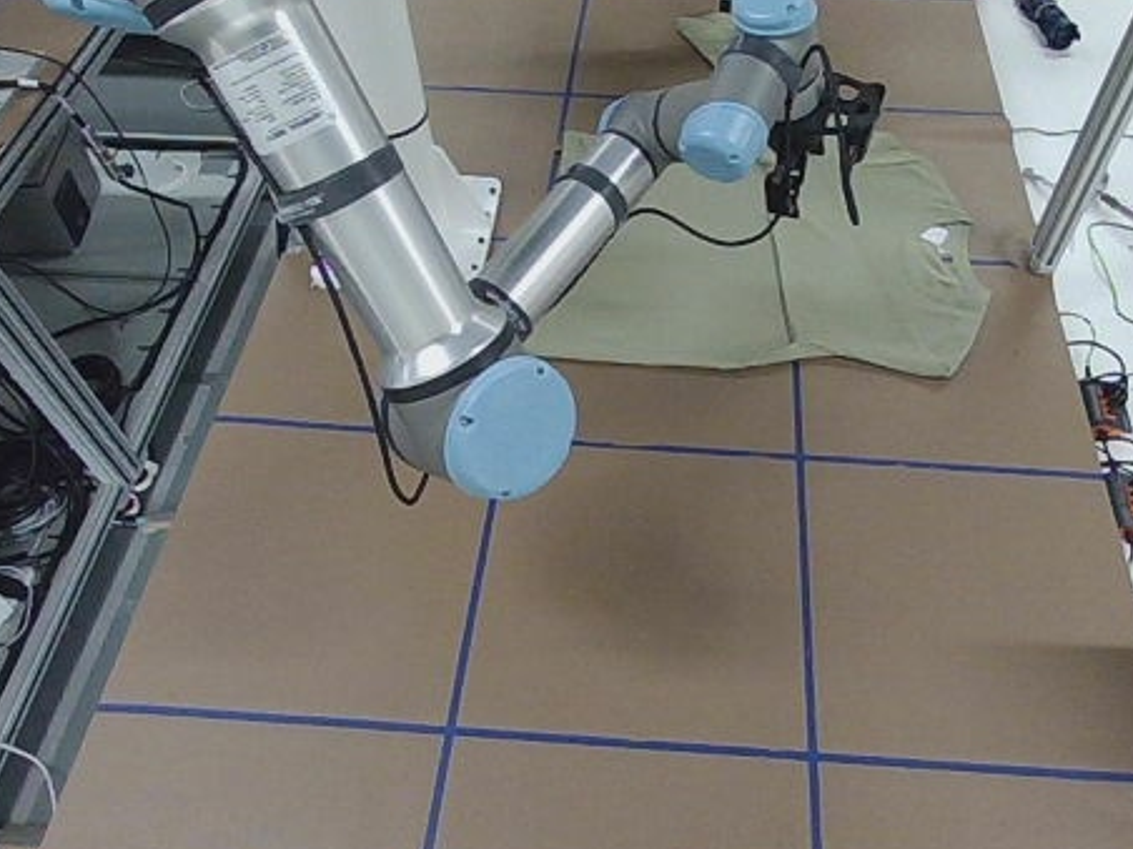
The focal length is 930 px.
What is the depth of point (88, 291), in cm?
243.5
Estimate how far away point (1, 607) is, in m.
1.843
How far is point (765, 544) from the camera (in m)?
1.160
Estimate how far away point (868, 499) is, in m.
1.199
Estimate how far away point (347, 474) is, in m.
1.216
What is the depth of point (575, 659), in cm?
106.9
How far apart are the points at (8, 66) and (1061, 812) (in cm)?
214.8
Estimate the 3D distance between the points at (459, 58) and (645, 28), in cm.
37.7
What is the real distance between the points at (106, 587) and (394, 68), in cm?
143.9
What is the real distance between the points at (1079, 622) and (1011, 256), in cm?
63.2
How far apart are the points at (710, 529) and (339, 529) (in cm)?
46.8
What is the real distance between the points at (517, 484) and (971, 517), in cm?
69.4
